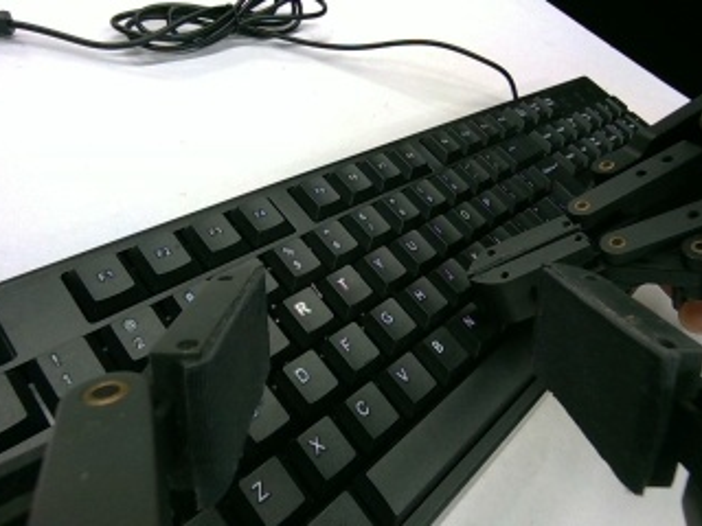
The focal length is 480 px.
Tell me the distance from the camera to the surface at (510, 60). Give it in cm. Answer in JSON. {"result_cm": 39.0}
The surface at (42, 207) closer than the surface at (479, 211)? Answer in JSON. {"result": true}
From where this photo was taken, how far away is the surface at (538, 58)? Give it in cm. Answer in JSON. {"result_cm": 41.3}
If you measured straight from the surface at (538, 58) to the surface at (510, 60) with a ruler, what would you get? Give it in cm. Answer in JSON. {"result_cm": 4.1}
